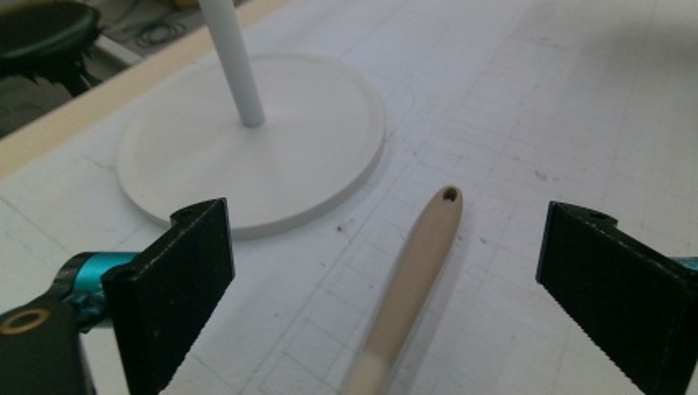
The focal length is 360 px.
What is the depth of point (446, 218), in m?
0.21
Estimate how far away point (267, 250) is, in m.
0.22
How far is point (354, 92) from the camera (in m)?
0.30
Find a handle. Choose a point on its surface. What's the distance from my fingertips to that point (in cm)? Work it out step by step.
Where the fingertips would meet: pixel (379, 221), depth ≈ 11.4 cm
Handle: pixel (435, 227), depth ≈ 20.8 cm
Forward = object depth − fingertip depth = 20.8 − 11.4 = 9.4 cm
Right of the fingertips ≈ 4.1 cm
Down from the fingertips ≈ 1.0 cm
Straight-line distance = √(forward² + right² + down²) = √(9.4² + 4.1² + 1.0²) = 10.3 cm
